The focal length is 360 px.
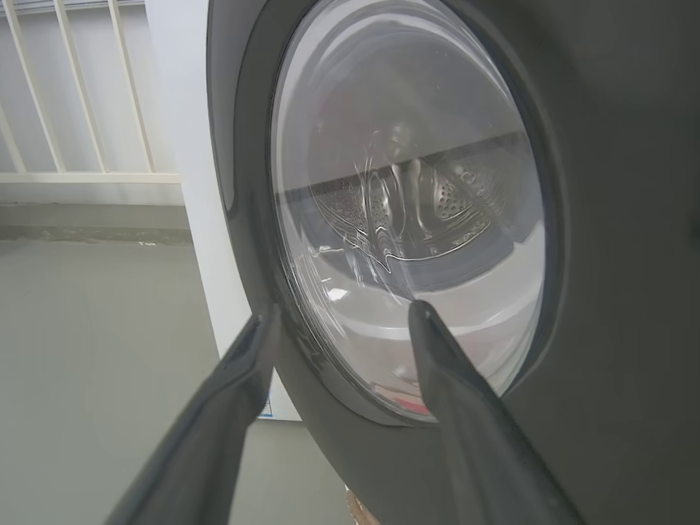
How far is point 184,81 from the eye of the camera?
0.41 meters

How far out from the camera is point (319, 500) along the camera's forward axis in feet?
1.75

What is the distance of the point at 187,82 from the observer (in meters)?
0.41

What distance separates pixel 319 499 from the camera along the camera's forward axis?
0.54 metres

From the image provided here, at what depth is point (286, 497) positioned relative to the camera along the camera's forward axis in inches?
21.08

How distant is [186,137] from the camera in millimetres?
428

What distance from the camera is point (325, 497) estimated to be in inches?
21.13

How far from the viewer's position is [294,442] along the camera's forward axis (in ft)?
2.04

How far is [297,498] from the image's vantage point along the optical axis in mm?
536

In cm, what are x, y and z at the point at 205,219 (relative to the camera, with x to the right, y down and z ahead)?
(-19.0, -5.5, 47.1)
